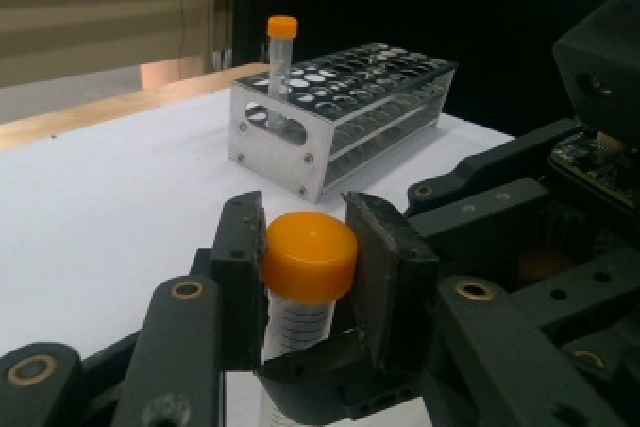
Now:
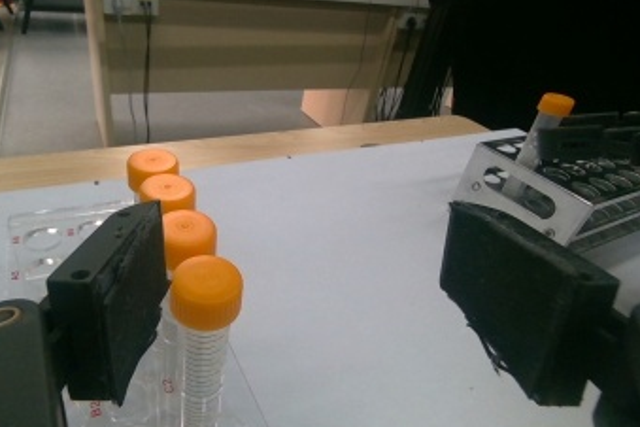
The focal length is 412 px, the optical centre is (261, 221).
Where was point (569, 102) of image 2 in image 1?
[293, 23]
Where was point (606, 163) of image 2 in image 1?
[351, 80]
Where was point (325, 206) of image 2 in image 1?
[90, 182]
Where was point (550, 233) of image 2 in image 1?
[308, 158]
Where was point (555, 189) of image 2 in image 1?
[302, 114]
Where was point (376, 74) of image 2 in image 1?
[205, 38]
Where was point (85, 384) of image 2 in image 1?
on the gripper
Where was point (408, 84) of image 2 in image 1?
[234, 43]
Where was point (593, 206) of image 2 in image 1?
[333, 123]
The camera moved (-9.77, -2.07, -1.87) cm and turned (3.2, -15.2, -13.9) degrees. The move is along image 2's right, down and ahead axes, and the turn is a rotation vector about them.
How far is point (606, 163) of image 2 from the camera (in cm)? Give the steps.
In image 1: (351, 80)
Lens distortion: small
Corrected for the turn = (351, 80) rotated by (-3.2, 15.2, 13.9) degrees = (505, 133)
Disparity in x = 505 - 606 = -101 px
Pixels from centre = 505 - 261 = 244 px
Depth = (focal length * move right - pixels from centre * move ahead) / disparity = (412 * (-9.77) - 244 * (-1.87)) / (-101) = (-4025.24 - (-456.28)) / (-101) = -3568.96 / (-101) = 35.3 cm
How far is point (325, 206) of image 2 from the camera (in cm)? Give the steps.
In image 1: (90, 182)
Lens distortion: small
Corrected for the turn = (90, 182) rotated by (-3.2, 15.2, 13.9) degrees = (218, 182)
Disparity in x = 218 - 325 = -107 px
Pixels from centre = 218 - 261 = -43 px
Depth = (focal length * move right - pixels from centre * move ahead) / disparity = (412 * (-9.77) - (-43) * (-1.87)) / (-107) = (-4025.24 - 80.41) / (-107) = -4105.65 / (-107) = 38.4 cm
